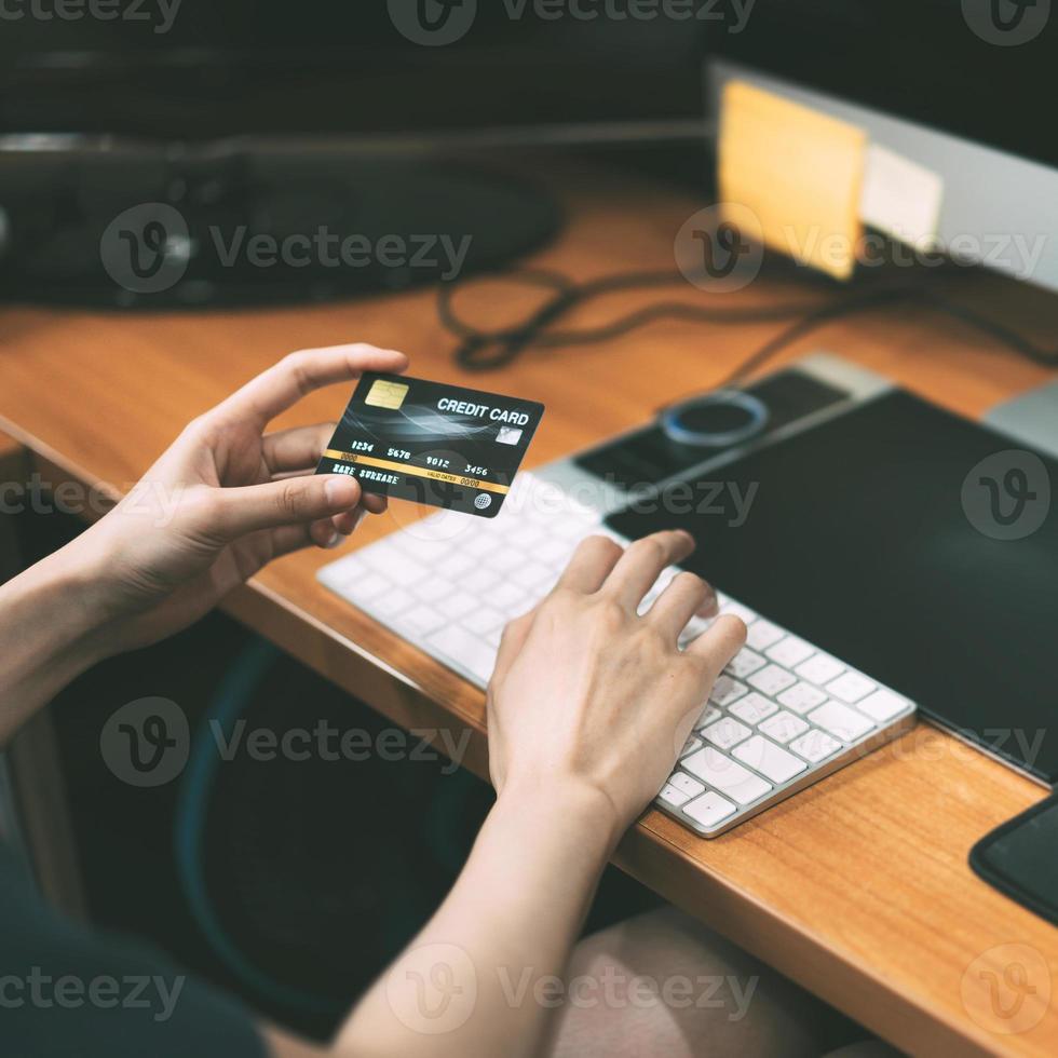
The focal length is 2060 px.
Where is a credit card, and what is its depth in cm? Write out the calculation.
Pixel: (433, 443)
Edges: (334, 436), (526, 449)
Size in the image = sqrt((526 - 334)**2 + (449 - 436)**2) = 192 px
Actual size ~ 8.0 cm
Depth = focal length * actual size / size in the image = 2060 * 8.0 / 192 = 85.8 cm
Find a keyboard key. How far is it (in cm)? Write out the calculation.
Pixel: (726, 775)
Edges: (688, 757), (763, 795)
Size in the image = sqrt((763 - 688)**2 + (795 - 757)**2) = 84 px
Actual size ~ 3.3 cm
Depth = focal length * actual size / size in the image = 2060 * 3.3 / 84 = 80.9 cm
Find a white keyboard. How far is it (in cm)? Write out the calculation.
Pixel: (742, 710)
Edges: (379, 542), (858, 754)
Size in the image = sqrt((858 - 379)**2 + (754 - 542)**2) = 524 px
Actual size ~ 21.9 cm
Depth = focal length * actual size / size in the image = 2060 * 21.9 / 524 = 86.1 cm
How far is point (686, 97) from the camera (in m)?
1.242
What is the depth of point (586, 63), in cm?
119.1
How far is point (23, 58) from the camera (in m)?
1.142
